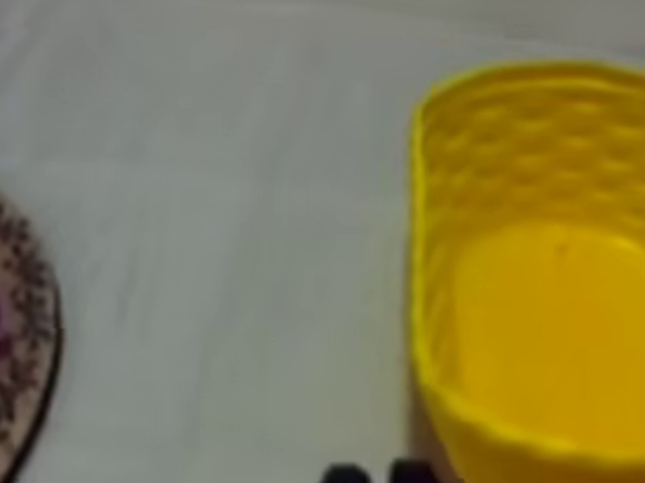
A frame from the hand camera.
Q1. please estimate depth for the point at column 50, row 130
Use a full sentence.
A1. The point at column 50, row 130 appears at a camera distance of 576 millimetres.

Q2. Along the viewing direction, how far away is the point at column 64, row 235? Use a full sentence.
A2. The distance from the camera to the point at column 64, row 235 is 510 millimetres.

Q3. what depth is the point at column 158, row 130 at
Use a full sentence.
A3. From where the picture was taken, the point at column 158, row 130 is about 569 millimetres away.

Q4. So how far away from us is the point at column 390, row 392 in this picture? Use a full sentence.
A4. Seen from the camera, the point at column 390, row 392 lies at a depth of 431 millimetres.

Q5. Tell me whether the point at column 12, row 458 is closer to the camera than the point at column 498, row 214.
A5. yes

Q6. Give me the depth of the point at column 273, row 348. Use a full sentence.
A6. The range from the camera to the point at column 273, row 348 is 452 millimetres.

Q7. Please give distance of the point at column 158, row 130 from the point at column 12, row 458. Use a full sentence.
A7. The estimated distance from the point at column 12, row 458 to the point at column 158, row 130 is 242 millimetres.

